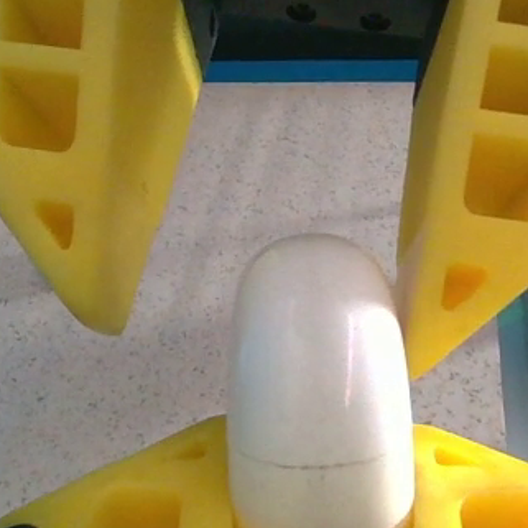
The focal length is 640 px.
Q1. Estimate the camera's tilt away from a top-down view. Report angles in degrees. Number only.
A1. 45

